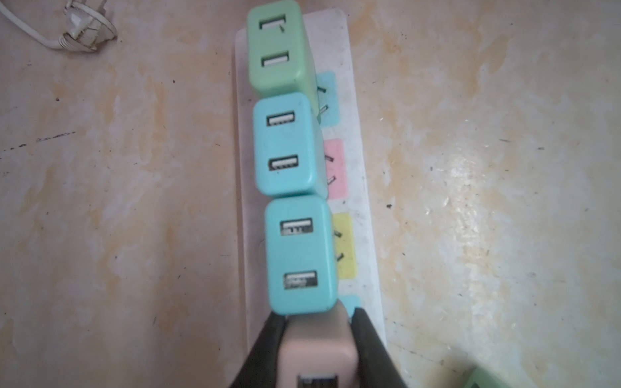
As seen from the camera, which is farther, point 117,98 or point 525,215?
point 117,98

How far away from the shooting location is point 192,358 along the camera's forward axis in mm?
162

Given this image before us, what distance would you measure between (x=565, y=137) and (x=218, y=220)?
243 mm

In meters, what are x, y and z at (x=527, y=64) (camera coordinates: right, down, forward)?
(0.150, -0.084, 0.150)

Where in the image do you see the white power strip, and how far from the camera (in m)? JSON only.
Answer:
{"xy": [360, 190], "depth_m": 0.130}

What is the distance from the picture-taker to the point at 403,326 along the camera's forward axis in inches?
5.59

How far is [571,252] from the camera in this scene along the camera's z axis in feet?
0.431

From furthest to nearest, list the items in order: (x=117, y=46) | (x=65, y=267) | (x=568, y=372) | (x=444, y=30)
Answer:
1. (x=117, y=46)
2. (x=65, y=267)
3. (x=444, y=30)
4. (x=568, y=372)

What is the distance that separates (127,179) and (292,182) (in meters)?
0.178

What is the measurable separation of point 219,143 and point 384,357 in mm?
171

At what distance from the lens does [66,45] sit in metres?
0.209

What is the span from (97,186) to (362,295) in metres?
0.230

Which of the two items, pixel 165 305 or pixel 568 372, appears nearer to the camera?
pixel 568 372

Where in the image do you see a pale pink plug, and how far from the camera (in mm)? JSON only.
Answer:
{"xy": [319, 356], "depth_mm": 67}

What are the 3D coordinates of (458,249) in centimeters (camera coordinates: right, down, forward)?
(9.5, 3.4, 14.2)

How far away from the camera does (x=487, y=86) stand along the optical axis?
0.153 meters

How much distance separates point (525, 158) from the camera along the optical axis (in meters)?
0.143

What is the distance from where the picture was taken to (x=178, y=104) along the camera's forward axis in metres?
0.194

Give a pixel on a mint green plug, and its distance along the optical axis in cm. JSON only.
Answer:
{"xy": [278, 48], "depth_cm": 9.7}

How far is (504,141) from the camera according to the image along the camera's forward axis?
14.6 cm
